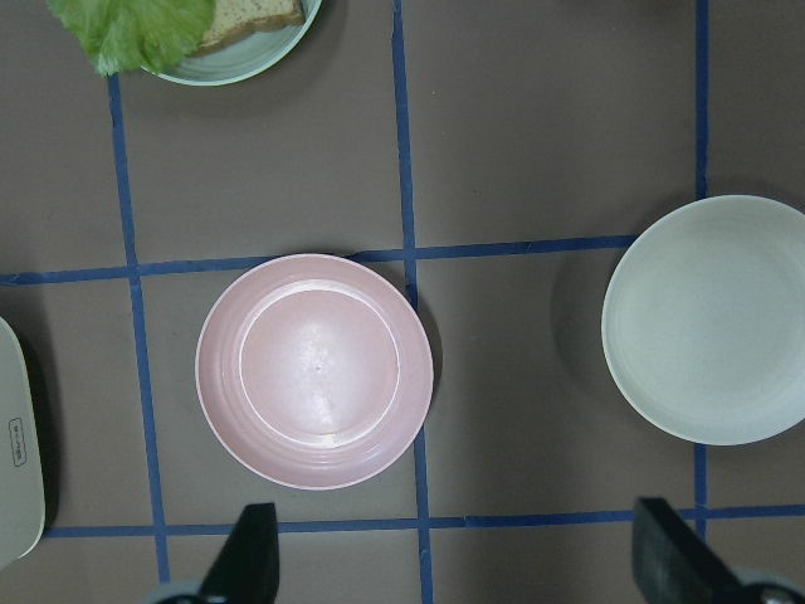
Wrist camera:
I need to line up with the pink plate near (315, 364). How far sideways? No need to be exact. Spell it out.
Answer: nine centimetres left
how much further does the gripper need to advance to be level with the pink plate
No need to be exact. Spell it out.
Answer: thirty-five centimetres
